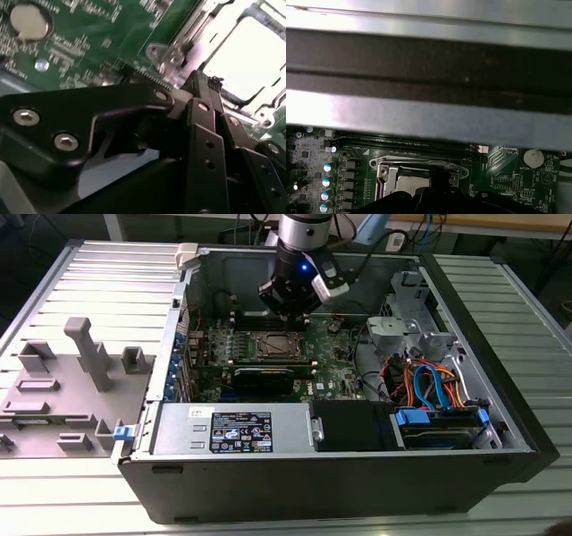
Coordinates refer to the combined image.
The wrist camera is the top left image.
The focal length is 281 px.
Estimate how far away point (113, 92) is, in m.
0.100
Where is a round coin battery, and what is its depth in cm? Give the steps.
Position in the image: (30, 19)
Edge pixels: (14, 29), (48, 12)
Apparent size = sqrt((48 - 14)**2 + (29 - 12)**2) = 38 px
Real size ~ 2.1 cm
Depth = focal length * real size / apparent size = 281 * 2.1 / 38 = 15.5 cm
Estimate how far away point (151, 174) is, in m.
0.080
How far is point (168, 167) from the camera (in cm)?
8.5
